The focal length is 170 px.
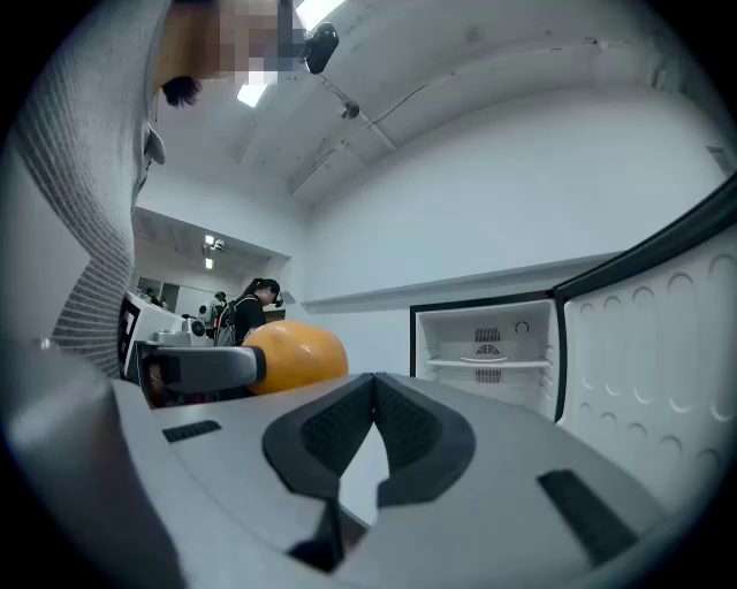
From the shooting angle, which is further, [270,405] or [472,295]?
[472,295]

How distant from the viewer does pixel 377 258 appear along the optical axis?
60.80 inches

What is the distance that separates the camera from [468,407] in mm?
61

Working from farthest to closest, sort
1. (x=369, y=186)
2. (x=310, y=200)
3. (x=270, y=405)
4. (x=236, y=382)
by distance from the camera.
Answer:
(x=310, y=200) > (x=369, y=186) > (x=236, y=382) > (x=270, y=405)

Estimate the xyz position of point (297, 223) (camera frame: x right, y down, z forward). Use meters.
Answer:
(-1.042, -0.957, 2.322)

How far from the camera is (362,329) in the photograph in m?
1.502

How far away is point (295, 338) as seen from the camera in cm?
10.3

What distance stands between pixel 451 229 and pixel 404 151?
121.3cm

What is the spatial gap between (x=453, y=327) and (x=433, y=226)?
3.199ft

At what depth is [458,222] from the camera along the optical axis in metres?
1.174

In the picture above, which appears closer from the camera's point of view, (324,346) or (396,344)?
(324,346)

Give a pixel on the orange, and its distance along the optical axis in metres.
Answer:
(296, 356), 0.098 metres

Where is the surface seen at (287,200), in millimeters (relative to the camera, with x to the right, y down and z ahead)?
(-1197, -1296, 2229)

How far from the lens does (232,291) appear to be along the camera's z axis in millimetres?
3679

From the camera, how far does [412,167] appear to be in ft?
5.006

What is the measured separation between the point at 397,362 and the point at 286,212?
7.761ft

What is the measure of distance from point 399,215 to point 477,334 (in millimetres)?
1273

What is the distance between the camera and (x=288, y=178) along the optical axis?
7.149 ft
